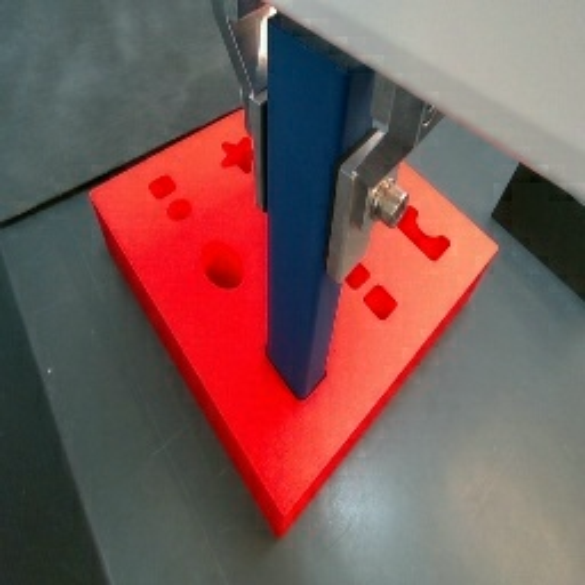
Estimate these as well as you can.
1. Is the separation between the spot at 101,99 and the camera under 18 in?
Yes.
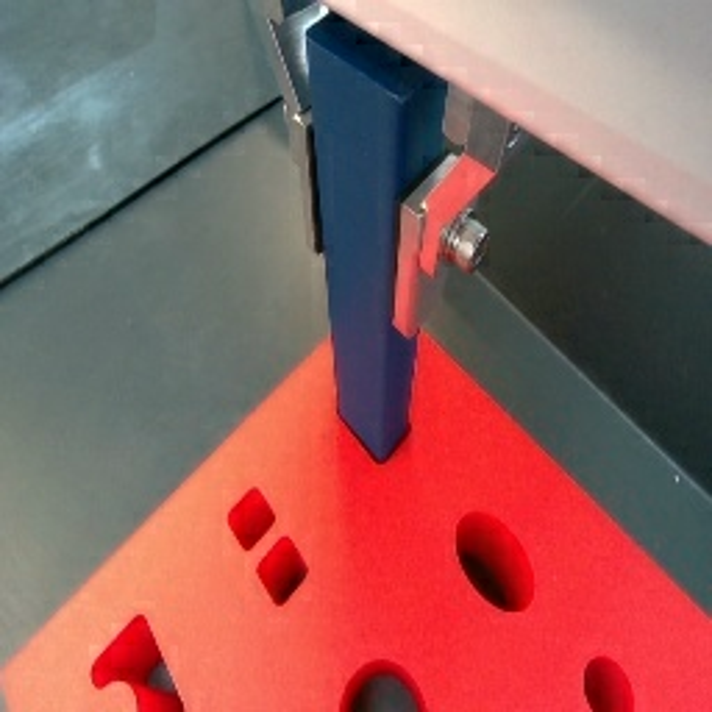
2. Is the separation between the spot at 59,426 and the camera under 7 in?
No.
